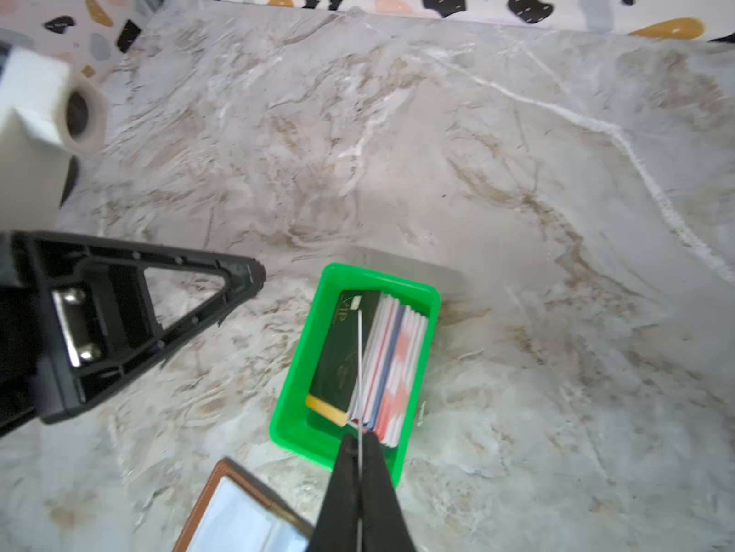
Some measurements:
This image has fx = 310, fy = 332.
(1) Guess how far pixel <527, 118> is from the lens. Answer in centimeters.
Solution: 30.8cm
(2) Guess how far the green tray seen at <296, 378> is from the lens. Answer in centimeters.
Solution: 23.2cm
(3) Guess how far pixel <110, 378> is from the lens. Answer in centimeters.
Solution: 11.9cm
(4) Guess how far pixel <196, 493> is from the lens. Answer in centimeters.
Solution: 25.3cm
